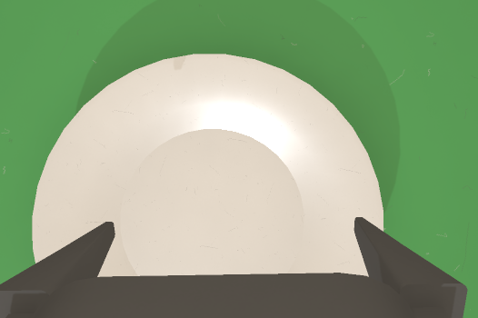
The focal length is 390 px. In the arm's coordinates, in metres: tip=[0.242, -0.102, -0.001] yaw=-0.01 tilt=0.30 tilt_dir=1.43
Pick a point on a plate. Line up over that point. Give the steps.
Plate: pixel (210, 173)
Spot straight below the gripper: (235, 200)
Gap right in the picture ≈ -0.013 m
Gap up in the picture ≈ 0.014 m
Picture right, in the arm's axes = (cos(yaw), sin(yaw)) = (cos(-0.01), sin(-0.01)) = (1.000, -0.010)
Picture up, in the arm's axes = (-sin(yaw), cos(yaw)) = (0.010, 1.000)
Move = gap right · picture right + gap up · picture up = -0.013 · (1.000, -0.010) + 0.014 · (0.010, 1.000) = (-0.013, 0.014) m
New position = tip + move = (0.242, -0.102) + (-0.013, 0.014) = (0.229, -0.088) m
Distance to move = √((-0.013)² + 0.014²) = 0.019 m
Lined up before the move (within 0.02 m)? 0.019 < 0.02, so yes
